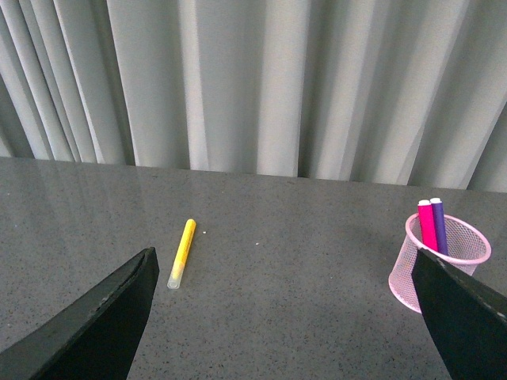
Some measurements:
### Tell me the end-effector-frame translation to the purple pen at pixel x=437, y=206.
Right 0.199 meters, then down 0.119 meters, then forward 0.222 meters

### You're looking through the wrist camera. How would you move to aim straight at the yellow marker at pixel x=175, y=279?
Left 0.109 meters, then down 0.229 meters

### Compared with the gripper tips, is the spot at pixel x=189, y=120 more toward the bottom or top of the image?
Top

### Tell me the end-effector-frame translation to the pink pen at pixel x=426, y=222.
Right 0.193 meters, then down 0.141 meters, then forward 0.223 meters

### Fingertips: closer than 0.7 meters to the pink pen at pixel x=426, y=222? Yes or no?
Yes

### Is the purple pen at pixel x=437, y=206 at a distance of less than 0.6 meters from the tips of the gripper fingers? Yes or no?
Yes

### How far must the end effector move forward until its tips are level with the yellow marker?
0.222 meters

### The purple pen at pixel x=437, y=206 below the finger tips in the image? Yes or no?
No

